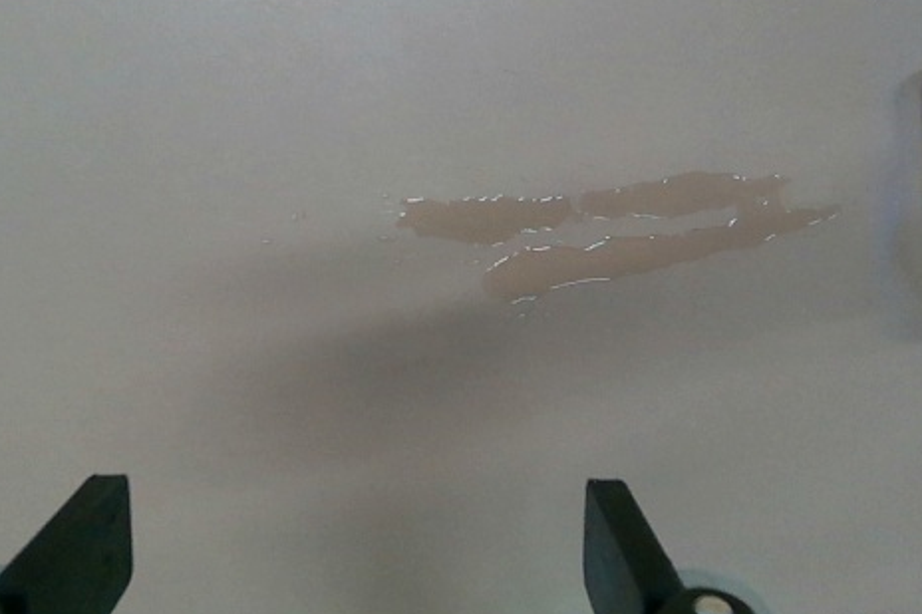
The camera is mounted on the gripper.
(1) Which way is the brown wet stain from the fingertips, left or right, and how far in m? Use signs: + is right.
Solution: 0.159
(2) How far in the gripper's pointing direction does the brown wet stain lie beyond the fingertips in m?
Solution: 0.408
